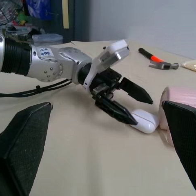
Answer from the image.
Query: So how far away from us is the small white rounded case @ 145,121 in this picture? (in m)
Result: about 0.274m
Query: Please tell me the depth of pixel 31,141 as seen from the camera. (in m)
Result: about 0.072m
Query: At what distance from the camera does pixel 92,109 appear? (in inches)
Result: about 13.2in
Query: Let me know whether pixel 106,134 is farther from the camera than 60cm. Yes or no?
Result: no
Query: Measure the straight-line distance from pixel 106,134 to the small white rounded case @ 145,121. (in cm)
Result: about 7.1cm
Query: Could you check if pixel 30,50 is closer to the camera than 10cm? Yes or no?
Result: no
